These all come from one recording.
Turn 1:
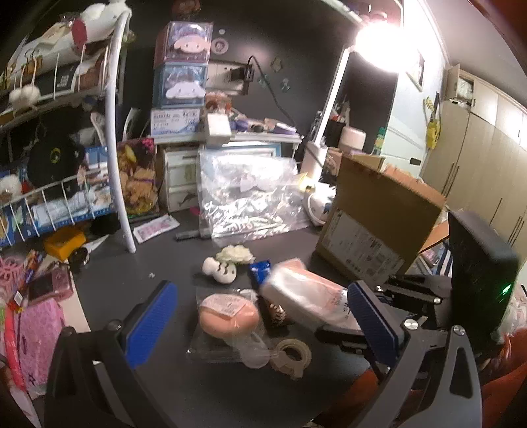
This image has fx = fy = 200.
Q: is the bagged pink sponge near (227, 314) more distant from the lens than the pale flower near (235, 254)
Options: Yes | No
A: No
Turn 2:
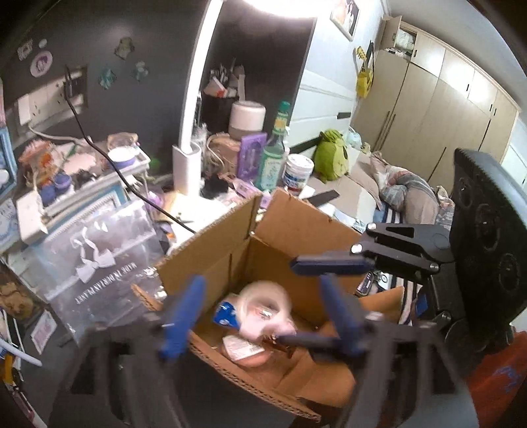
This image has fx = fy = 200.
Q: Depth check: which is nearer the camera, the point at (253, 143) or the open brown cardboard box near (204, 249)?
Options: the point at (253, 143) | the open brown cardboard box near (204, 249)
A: the open brown cardboard box near (204, 249)
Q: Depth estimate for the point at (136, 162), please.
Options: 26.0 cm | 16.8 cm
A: 26.0 cm
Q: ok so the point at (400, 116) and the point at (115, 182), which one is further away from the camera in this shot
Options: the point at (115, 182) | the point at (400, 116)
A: the point at (400, 116)
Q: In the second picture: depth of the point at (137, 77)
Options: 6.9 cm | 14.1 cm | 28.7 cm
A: 28.7 cm
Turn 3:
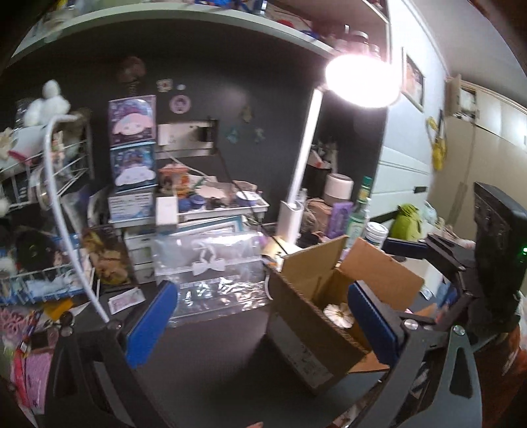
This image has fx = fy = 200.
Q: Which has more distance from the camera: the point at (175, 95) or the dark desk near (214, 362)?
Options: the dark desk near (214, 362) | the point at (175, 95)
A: the point at (175, 95)
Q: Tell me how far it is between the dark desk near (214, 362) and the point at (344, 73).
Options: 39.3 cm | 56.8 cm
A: 56.8 cm
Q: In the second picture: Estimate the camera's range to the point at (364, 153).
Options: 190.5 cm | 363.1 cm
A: 190.5 cm
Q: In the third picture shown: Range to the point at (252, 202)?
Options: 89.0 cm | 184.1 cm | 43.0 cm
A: 43.0 cm
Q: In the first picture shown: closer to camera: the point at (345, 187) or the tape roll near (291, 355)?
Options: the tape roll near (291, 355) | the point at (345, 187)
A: the tape roll near (291, 355)
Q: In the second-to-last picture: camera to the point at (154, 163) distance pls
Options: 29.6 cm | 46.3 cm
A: 46.3 cm
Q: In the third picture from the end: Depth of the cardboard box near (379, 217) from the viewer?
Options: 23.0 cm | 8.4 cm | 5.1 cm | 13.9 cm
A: 23.0 cm
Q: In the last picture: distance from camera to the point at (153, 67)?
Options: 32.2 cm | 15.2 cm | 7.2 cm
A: 32.2 cm
